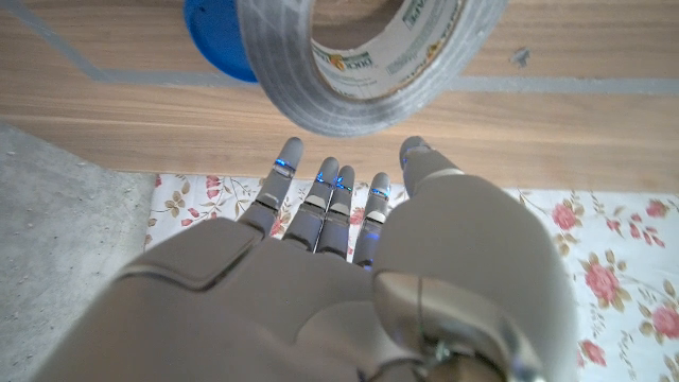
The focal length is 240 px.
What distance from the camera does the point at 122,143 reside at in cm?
37.5

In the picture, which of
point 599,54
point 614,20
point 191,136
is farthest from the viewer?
point 191,136

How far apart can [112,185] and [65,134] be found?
0.161 metres

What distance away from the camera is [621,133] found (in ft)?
0.988

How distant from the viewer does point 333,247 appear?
0.112 m

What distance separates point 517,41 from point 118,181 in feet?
2.307

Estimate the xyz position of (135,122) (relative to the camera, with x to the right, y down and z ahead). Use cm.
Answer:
(-28.4, -9.7, 32.1)

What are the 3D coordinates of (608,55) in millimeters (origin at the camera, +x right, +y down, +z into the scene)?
(226, -114, 202)

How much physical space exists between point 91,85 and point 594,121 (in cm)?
57.8

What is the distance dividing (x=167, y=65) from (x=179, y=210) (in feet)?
1.129

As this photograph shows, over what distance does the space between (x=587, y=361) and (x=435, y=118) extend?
47.0 cm

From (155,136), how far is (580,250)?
0.758 m

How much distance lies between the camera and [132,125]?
12.92 inches

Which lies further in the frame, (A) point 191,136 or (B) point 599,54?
(A) point 191,136

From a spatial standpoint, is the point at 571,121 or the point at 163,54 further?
the point at 571,121

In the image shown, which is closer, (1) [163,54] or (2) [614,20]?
(2) [614,20]

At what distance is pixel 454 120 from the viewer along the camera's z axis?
0.290 m

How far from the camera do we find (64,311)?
41.8cm

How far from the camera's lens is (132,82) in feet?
0.827

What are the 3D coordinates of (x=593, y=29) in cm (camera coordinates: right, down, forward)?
(19.2, -12.1, 18.2)

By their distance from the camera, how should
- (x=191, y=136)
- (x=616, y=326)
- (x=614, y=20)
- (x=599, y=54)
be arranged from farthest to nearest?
(x=616, y=326), (x=191, y=136), (x=599, y=54), (x=614, y=20)

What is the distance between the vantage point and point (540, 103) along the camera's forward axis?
0.844 feet

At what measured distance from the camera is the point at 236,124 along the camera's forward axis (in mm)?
317
